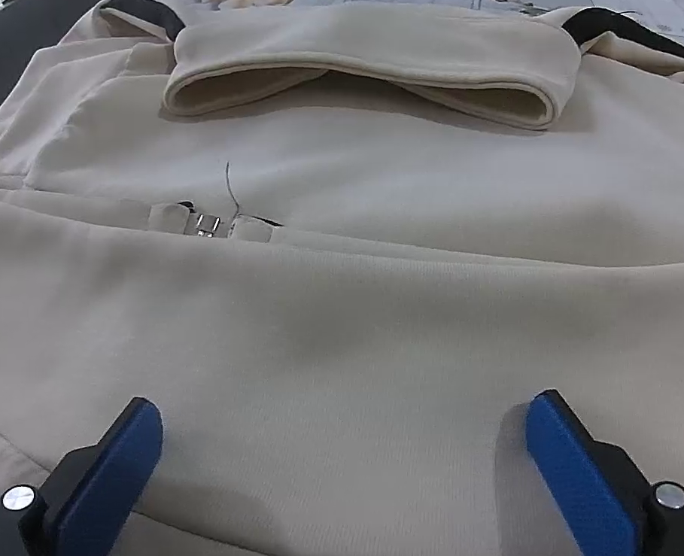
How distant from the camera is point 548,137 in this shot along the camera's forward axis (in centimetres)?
16.4

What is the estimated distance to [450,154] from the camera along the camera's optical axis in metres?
0.162

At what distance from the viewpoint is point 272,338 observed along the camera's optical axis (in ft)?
0.410

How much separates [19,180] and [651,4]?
50.4cm

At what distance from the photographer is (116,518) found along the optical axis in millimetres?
78

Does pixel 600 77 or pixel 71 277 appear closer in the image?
pixel 71 277

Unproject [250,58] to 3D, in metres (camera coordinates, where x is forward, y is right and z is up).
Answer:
(0.184, -0.040, 0.096)

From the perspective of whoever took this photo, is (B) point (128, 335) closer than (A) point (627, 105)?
Yes

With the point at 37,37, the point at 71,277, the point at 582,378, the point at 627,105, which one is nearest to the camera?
the point at 582,378

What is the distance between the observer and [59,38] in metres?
1.112

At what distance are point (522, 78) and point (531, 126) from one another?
20 millimetres

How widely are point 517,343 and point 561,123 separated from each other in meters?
0.106

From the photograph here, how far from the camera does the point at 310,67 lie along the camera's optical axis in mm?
196

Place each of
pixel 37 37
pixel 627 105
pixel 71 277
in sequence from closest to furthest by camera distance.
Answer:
1. pixel 71 277
2. pixel 627 105
3. pixel 37 37

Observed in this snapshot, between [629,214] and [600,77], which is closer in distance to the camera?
[629,214]

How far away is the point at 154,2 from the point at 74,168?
13.6 centimetres

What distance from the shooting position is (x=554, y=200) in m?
0.137

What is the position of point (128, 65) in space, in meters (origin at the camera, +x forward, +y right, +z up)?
(0.226, -0.123, 0.123)

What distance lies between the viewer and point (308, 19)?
196mm

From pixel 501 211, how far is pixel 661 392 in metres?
0.075

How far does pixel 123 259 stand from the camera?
0.467 feet

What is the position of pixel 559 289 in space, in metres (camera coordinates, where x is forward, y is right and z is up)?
(0.120, 0.061, -0.003)

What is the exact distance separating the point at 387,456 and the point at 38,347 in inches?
4.68
